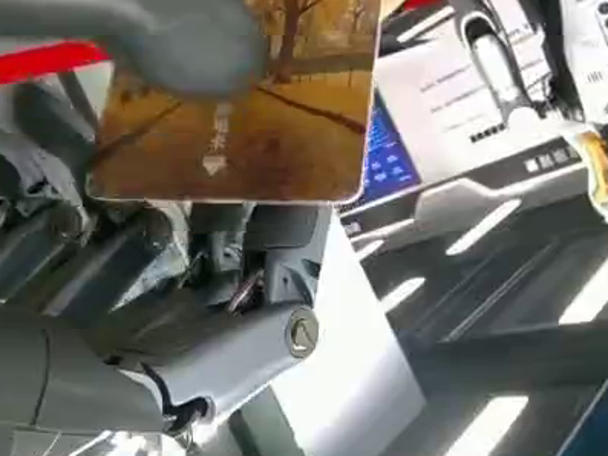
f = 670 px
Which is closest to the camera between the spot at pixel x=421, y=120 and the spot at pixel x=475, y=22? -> the spot at pixel x=475, y=22
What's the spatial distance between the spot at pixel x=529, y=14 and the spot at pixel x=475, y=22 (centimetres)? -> about 14cm
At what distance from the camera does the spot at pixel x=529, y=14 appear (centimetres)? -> about 182cm
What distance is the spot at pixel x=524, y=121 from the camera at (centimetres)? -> about 186cm
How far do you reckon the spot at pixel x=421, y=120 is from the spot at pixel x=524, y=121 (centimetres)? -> about 479cm
